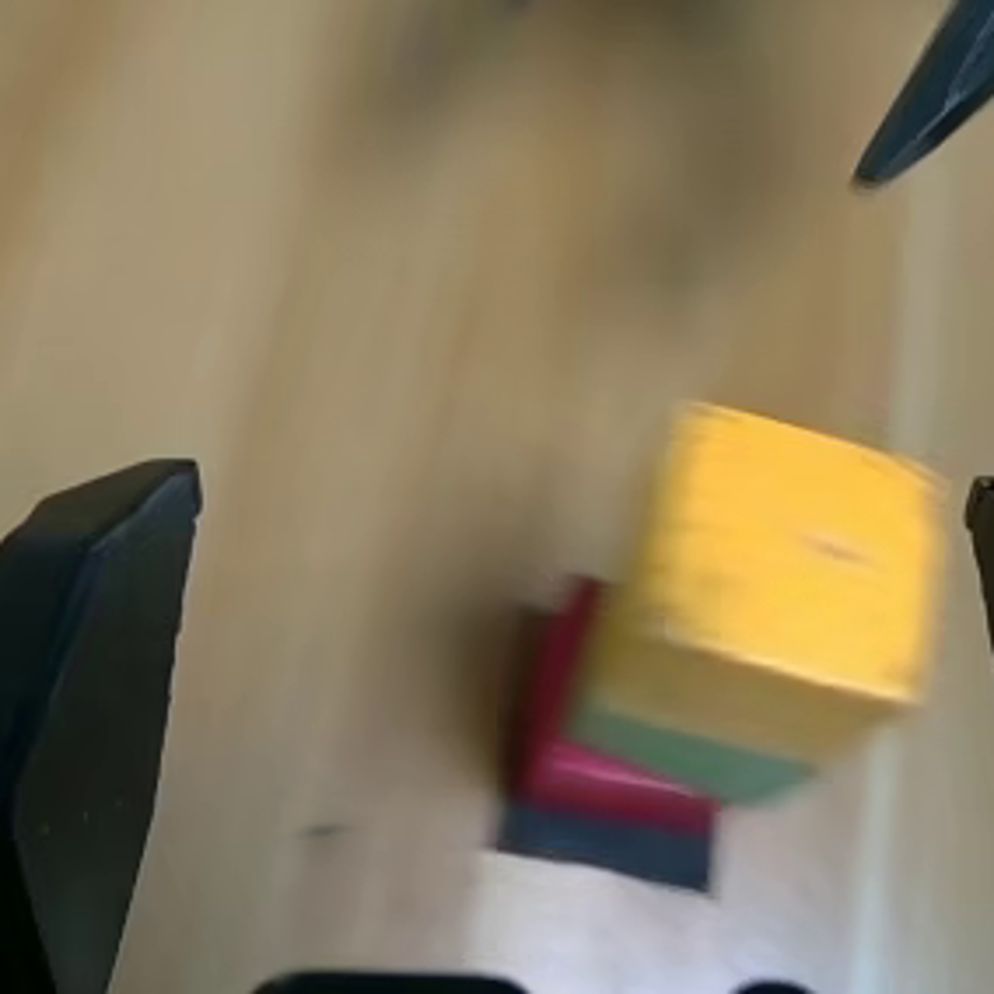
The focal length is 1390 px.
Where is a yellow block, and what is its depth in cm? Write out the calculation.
Location: (764, 624)
Edge pixels: (641, 552), (934, 636)
Apparent size = sqrt((934 - 641)^2 + (636 - 552)^2) = 305 px
Physical size: about 4.5 cm
Depth = focal length * physical size / apparent size = 1390 * 4.5 / 305 = 20.5 cm
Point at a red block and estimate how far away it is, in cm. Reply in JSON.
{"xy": [561, 778], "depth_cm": 28.2}
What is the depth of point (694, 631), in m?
0.20
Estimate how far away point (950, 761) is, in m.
0.31
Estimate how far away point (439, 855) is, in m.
0.29
